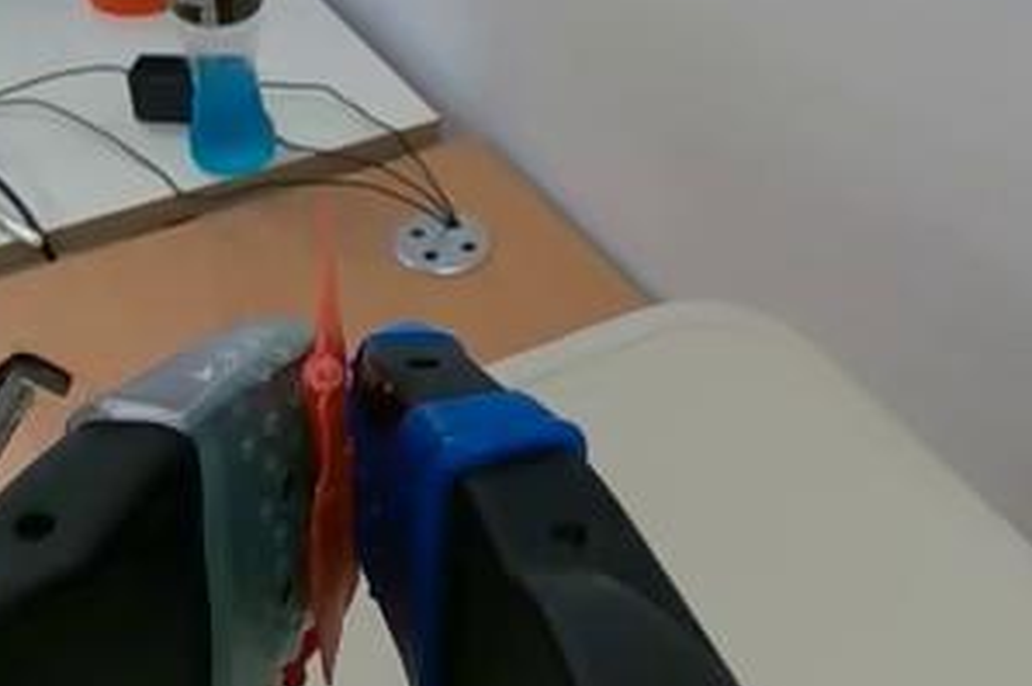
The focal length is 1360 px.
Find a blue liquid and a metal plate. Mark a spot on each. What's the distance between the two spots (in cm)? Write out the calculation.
Blue liquid: pixel (233, 143), depth ≈ 109.1 cm
Metal plate: pixel (434, 247), depth ≈ 103.3 cm
Difference across the image ≈ 18.5 cm
Depth difference = 109.1 − 103.3 = 5.8 cm
Total distance = √(difference across the image² + depth difference²) = √(18.5² + 5.8²) = 19.4 cm
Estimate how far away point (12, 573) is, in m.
0.08
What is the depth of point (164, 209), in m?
1.06
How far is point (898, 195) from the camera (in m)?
0.74
